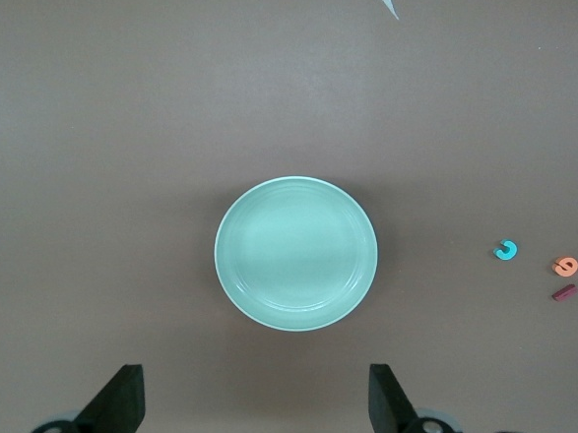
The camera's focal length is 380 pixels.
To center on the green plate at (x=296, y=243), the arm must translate right.
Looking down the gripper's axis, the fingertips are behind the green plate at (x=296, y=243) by 318 mm.
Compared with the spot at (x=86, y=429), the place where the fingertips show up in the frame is higher.
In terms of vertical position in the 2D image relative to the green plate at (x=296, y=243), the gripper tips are further down.
